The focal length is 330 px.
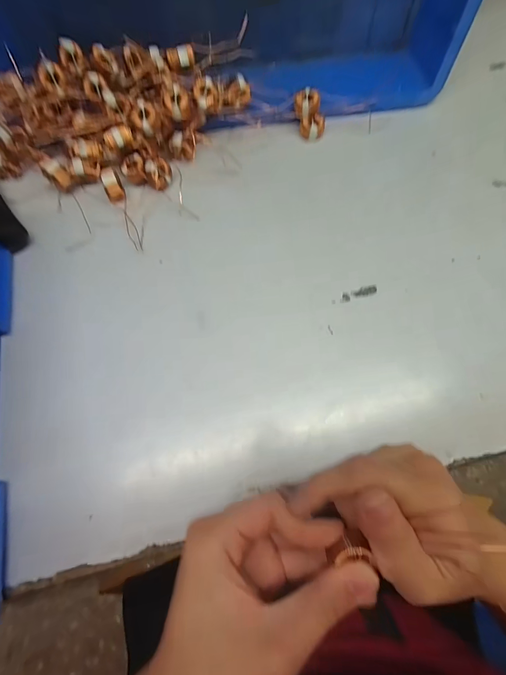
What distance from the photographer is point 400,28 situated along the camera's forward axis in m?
0.34

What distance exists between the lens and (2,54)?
285 mm

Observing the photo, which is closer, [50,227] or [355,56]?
[50,227]

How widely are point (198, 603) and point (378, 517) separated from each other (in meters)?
0.09

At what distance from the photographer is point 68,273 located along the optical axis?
11.54 inches

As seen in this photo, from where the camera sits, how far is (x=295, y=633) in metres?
0.15

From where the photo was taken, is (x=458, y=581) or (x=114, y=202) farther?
(x=114, y=202)

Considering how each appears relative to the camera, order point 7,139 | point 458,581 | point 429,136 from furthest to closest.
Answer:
1. point 429,136
2. point 7,139
3. point 458,581

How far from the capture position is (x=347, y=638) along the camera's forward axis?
0.819ft

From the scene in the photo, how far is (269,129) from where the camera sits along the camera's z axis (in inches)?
13.12

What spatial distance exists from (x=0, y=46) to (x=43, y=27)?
0.04 metres

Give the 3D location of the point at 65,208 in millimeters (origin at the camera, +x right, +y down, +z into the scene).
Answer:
(-183, -125, 319)

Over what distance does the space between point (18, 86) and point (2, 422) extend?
285 mm

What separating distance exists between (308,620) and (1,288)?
326mm

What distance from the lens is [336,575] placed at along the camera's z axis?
0.510 ft

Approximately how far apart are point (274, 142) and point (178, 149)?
0.322ft

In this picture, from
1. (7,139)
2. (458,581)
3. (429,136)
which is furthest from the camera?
(429,136)

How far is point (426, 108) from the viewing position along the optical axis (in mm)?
342

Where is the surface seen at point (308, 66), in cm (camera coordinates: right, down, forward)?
(6.2, -30.4, 36.8)

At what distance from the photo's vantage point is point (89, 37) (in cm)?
32.4

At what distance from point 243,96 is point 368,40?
155 millimetres

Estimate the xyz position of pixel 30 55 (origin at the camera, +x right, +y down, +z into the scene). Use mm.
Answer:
(-204, -258, 301)

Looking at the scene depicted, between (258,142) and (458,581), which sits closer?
(458,581)
